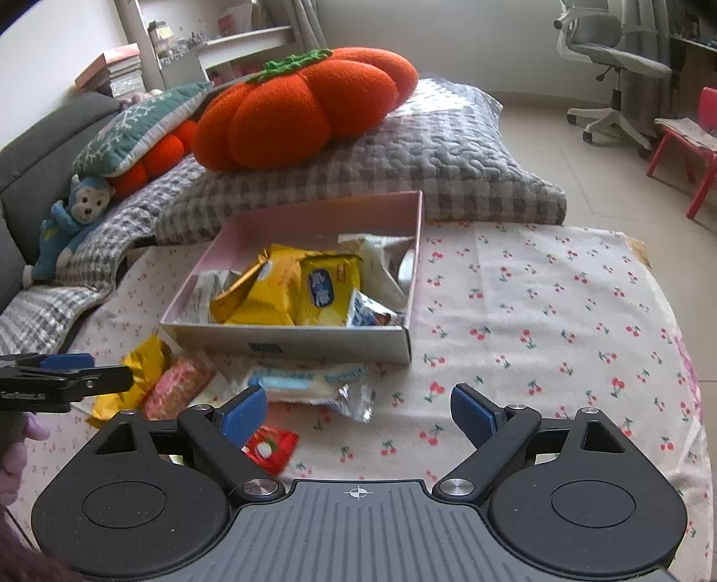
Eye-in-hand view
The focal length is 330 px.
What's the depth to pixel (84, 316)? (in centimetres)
About 42.4 centimetres from the camera.
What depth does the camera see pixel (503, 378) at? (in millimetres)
I'd estimate 238 millimetres.
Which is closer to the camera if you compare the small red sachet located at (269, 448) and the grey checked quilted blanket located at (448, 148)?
The small red sachet, it seems.
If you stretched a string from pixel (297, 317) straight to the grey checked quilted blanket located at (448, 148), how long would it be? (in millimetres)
285 millimetres
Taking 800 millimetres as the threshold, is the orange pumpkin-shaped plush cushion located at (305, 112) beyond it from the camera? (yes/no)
no
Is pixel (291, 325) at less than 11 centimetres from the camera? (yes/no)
no
